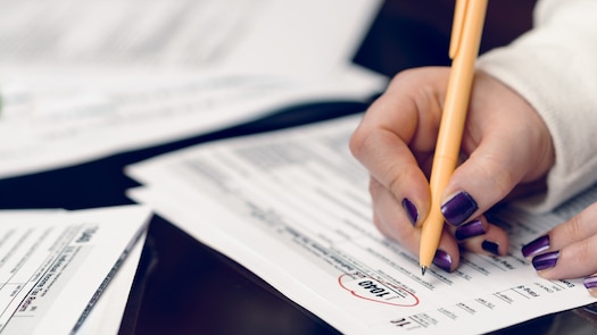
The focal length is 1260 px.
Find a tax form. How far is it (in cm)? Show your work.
Pixel: (341, 243)
Edges: (133, 165), (594, 301)
Span in pixels = √((594 − 133)² + (301 − 165)²) = 481 px
Actual span ≈ 22.1 cm
Depth = focal length × actual span ÷ span in pixels = 1260 × 22.1 ÷ 481 = 57.9 cm
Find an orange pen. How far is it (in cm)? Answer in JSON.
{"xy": [456, 98], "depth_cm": 56.9}
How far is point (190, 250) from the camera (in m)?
0.58
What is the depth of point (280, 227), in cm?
59.6
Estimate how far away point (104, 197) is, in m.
0.64
